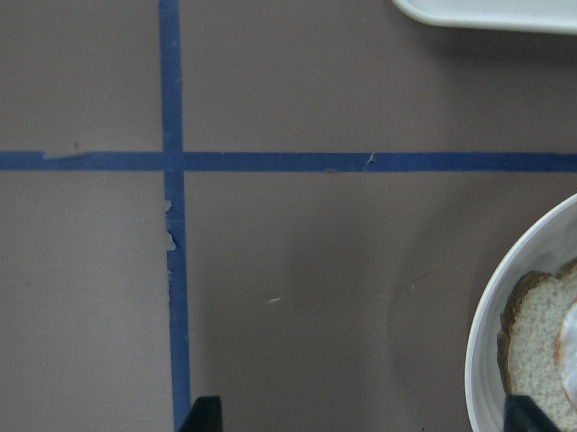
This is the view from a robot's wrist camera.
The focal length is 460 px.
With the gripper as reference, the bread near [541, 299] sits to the right.
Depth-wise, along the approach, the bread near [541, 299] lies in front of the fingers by 79 mm.
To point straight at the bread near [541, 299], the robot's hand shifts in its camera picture up.
